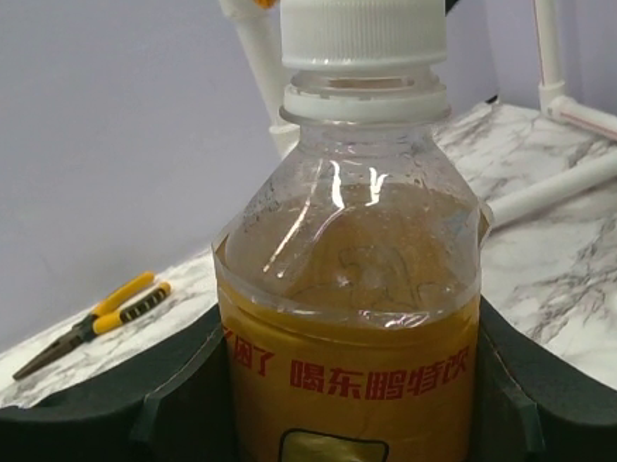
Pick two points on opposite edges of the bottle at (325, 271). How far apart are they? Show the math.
Actual span ≈ 5.0 cm
Edge pixels: (216, 271), (481, 271)
Apparent span = 481 - 216 = 265 px
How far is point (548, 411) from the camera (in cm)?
6.8
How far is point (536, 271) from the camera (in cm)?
49.1
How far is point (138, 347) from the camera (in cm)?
53.3
